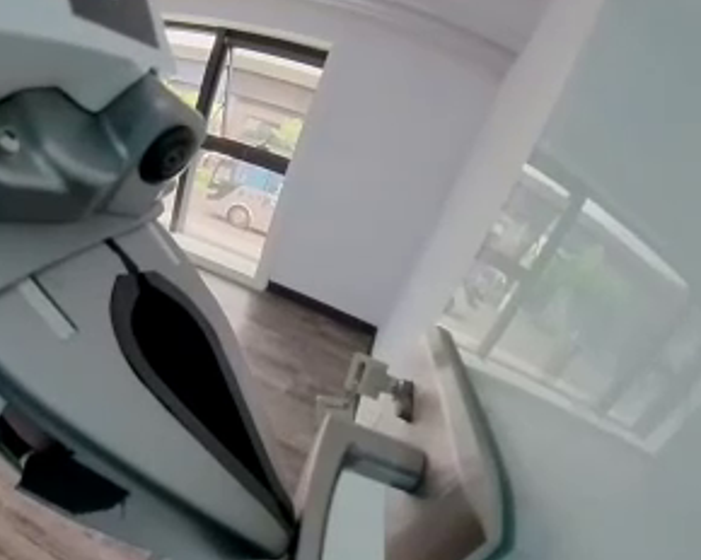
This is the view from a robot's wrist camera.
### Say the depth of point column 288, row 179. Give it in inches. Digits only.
106.3

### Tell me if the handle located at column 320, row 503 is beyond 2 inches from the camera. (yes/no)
yes

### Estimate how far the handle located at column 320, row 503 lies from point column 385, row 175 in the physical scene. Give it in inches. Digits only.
103.5

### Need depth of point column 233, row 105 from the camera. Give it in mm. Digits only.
2867

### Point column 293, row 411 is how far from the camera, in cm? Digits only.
166.7

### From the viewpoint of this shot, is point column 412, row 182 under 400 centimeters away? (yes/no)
yes

